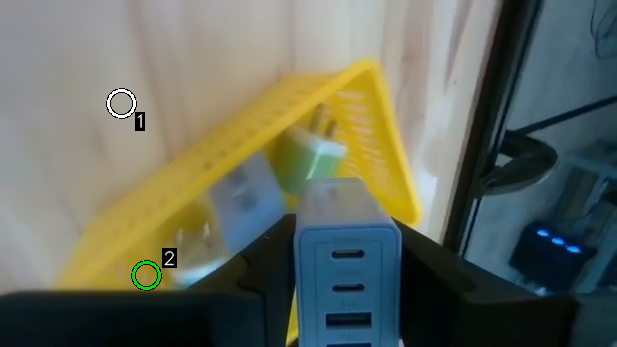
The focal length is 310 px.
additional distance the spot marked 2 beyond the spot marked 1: 32 mm
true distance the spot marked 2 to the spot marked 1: 90 mm
